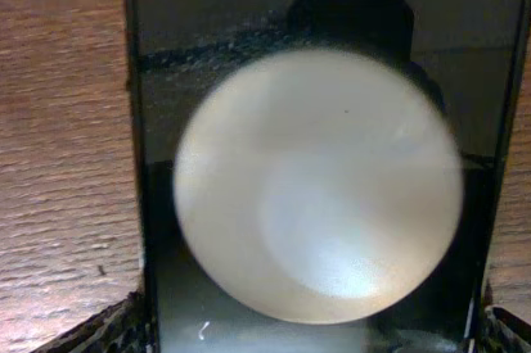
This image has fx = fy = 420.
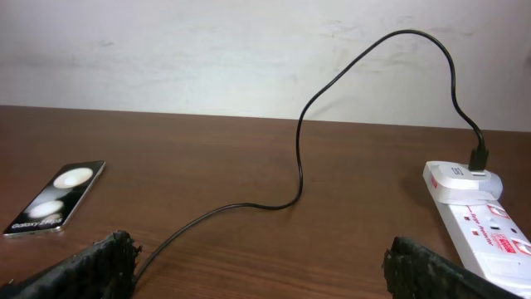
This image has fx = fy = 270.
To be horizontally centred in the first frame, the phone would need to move left.
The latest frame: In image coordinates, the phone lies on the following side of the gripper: left.
